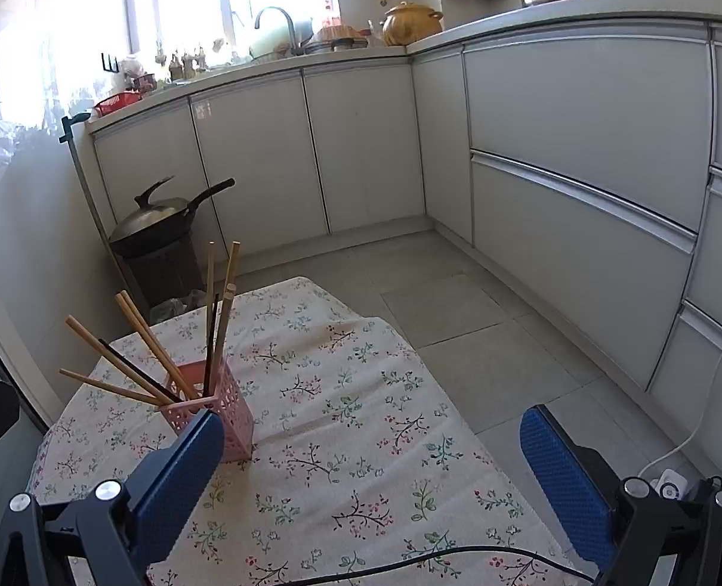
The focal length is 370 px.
Q: which is nearer, the spot at pixel x=89, y=304 or the spot at pixel x=601, y=225
A: spot at pixel x=601, y=225
Q: What's the distance from my viewpoint to the spot at pixel x=570, y=219? (in mm) Number only.
A: 668
Q: What's the as-the-crow-flies distance from the spot at pixel x=545, y=340 to the spot at pixel x=89, y=304? (in mm) Number only.
A: 1280
Q: I need to know which is nearer the camera, the spot at pixel x=545, y=340 or the spot at pixel x=159, y=504.
A: spot at pixel x=159, y=504
Q: Next, the distance between the spot at pixel x=546, y=269 and the spot at pixel x=442, y=311. (in mm) Number only.
A: 326
Q: Could you tell me how far apart the spot at pixel x=570, y=219 and the spot at pixel x=601, y=225 really are? (in mm) Number only.
A: 91
Q: Find which of the spot at pixel x=546, y=269 and the spot at pixel x=442, y=311 lies farther from the camera.
A: spot at pixel x=442, y=311
